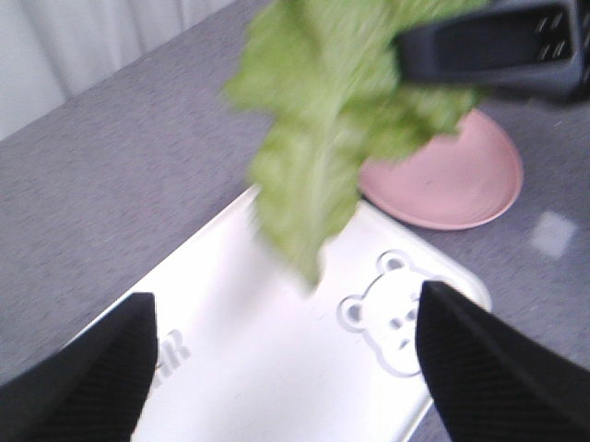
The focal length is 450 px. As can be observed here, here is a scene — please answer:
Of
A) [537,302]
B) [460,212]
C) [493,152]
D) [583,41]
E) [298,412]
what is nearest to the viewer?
[583,41]

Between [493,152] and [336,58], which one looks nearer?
[336,58]

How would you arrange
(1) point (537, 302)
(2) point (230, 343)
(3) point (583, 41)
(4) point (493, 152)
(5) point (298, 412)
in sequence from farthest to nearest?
(4) point (493, 152), (1) point (537, 302), (2) point (230, 343), (5) point (298, 412), (3) point (583, 41)

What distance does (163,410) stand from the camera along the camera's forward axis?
385 mm

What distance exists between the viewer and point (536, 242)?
49.2 centimetres

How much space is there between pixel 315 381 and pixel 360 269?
11.9 centimetres

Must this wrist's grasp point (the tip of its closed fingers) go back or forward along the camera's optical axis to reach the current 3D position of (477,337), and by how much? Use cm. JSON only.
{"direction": "back", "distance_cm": 3.2}

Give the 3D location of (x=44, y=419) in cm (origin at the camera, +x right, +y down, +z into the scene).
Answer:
(-3.4, 3.1, 6.5)

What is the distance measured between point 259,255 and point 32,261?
227 millimetres

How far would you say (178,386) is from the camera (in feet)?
1.297

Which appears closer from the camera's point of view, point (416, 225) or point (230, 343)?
point (230, 343)

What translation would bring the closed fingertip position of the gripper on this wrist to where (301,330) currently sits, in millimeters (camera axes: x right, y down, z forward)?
(17, 90, 305)

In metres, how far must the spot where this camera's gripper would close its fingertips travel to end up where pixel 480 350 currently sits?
0.050

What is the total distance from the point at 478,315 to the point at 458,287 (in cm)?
38.4

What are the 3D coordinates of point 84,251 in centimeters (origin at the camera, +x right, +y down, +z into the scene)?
(-20.3, 5.2, 46.7)

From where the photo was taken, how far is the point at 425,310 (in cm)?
11.3

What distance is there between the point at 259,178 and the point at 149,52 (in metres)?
0.504

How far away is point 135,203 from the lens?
503mm

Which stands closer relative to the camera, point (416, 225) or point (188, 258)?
point (188, 258)

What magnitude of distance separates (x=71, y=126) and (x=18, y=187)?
3.93 inches

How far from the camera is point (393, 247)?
476 mm

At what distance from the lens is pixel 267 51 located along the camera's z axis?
224mm

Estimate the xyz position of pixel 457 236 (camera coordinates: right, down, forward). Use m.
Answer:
(0.187, 0.038, 0.491)

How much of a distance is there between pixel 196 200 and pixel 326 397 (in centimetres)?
24.4

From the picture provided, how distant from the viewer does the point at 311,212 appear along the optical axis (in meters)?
0.220

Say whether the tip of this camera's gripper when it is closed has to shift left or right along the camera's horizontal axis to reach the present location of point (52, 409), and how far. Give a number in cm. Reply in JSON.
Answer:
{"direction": "left", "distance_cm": 3.4}

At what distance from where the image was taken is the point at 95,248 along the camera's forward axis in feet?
1.540
